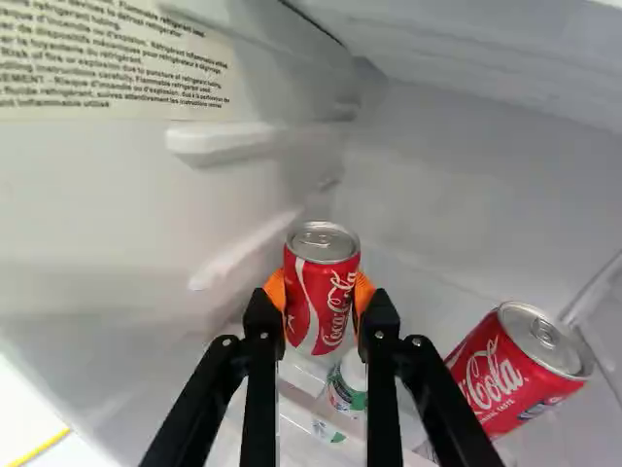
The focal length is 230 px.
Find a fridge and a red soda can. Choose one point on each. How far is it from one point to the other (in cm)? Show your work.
Fridge: at (173, 131), depth ≈ 9.7 cm
Red soda can: at (316, 305), depth ≈ 16.2 cm
Offset in the image plane ≈ 10.9 cm
Depth offset = 16.2 − 9.7 = 6.5 cm
Distance = √(offset in the image plane² + depth offset²) = √(10.9² + 6.5²) = 12.7 cm
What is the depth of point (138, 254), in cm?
10.5
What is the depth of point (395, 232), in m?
0.377
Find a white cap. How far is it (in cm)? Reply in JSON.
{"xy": [353, 369], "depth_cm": 23.5}
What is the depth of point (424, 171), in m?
0.323
